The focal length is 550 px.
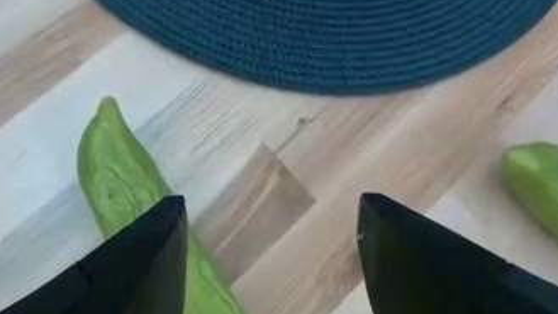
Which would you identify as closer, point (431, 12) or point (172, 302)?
point (172, 302)

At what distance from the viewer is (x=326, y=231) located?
28.5 centimetres

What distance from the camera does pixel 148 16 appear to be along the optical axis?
28.1 centimetres

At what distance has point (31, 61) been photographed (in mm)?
264

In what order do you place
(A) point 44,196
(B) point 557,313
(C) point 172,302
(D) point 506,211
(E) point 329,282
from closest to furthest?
(B) point 557,313 < (C) point 172,302 < (A) point 44,196 < (E) point 329,282 < (D) point 506,211

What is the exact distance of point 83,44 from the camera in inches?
10.71

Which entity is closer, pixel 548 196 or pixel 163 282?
pixel 163 282

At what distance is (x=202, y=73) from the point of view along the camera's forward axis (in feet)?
0.934

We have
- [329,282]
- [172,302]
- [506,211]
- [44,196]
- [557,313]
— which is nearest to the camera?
[557,313]

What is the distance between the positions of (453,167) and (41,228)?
21.6cm

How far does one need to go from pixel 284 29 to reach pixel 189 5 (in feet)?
0.174

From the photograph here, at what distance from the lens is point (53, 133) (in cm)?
26.1

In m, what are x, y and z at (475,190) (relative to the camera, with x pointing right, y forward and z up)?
(0.105, 0.310, -0.018)

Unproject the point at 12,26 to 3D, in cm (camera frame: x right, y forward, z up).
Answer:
(-13.6, 26.5, 6.7)

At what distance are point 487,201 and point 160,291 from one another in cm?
26.5

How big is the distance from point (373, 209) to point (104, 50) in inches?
8.38

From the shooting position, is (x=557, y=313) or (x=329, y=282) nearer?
(x=557, y=313)

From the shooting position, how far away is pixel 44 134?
259 mm

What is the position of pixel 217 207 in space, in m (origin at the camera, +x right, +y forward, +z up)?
(-0.031, 0.274, -0.025)

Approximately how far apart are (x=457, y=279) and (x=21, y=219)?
22.9 cm

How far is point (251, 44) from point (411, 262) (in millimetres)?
223

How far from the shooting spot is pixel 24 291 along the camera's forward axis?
0.245m

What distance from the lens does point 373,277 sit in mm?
99
